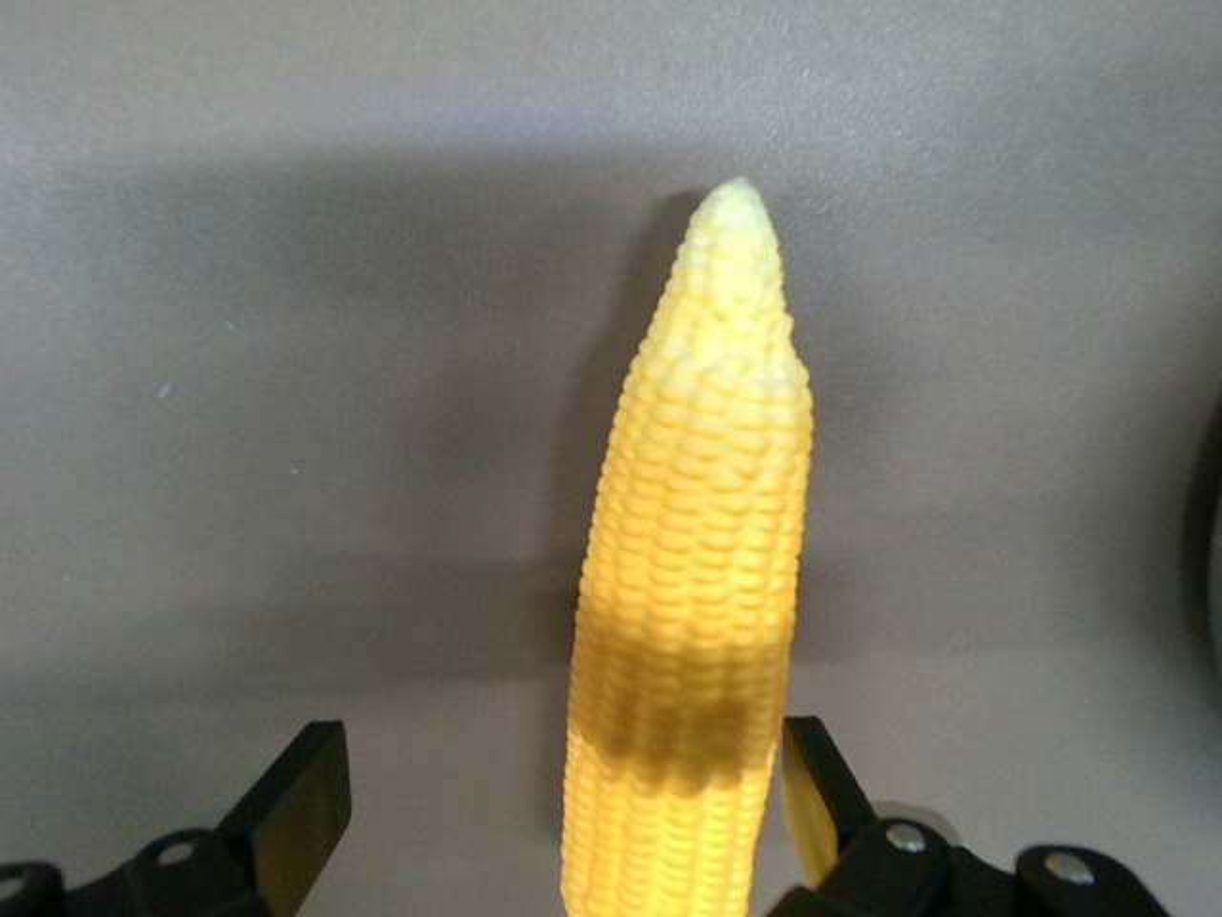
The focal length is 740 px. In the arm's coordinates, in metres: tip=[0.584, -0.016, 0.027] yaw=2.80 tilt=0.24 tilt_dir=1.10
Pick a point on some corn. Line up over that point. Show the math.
Corn: at (690, 574)
Going straight down, the gripper lands at: (567, 730)
Error right in the picture ≈ 0.025 m
Error up in the picture ≈ 0.046 m
Picture right, in the arm's axes = (cos(yaw), sin(yaw)) = (cos(2.80), sin(2.80)) = (-0.942, 0.335)
Picture up, in the arm's axes = (-sin(yaw), cos(yaw)) = (-0.335, -0.942)
Move = error right × picture right + error up × picture up = 0.025 × (-0.942, 0.335) + 0.046 × (-0.335, -0.942) = (-0.039, -0.035) m
Goal = tip + move = (0.584, -0.016) + (-0.039, -0.035) = (0.545, -0.051) m
Distance to move = √((-0.039)² + (-0.035)²) = 0.052 m
Already lined up (within 0.02 m)? 0.052 ≥ 0.02, so no
